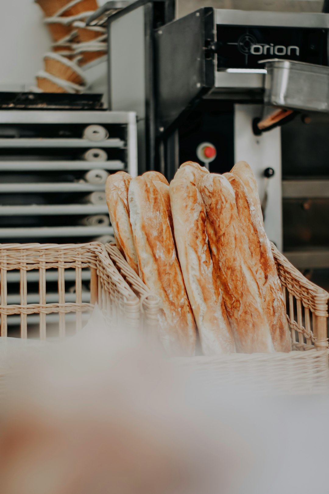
farthest of the spot at pixel (90, 253) and the spot at pixel (51, 400) ... spot at pixel (90, 253)
farthest of the crusty baguette located at (235, 266) and the spot at pixel (303, 424) ... crusty baguette located at (235, 266)
distance between the spot at pixel (51, 400) and the crusty baguette located at (235, 266) (meters) ... 0.48
the spot at pixel (224, 193) depth (meters) ... 1.40
distance the spot at pixel (90, 253) to the spot at pixel (303, 424) (meters) ... 0.61
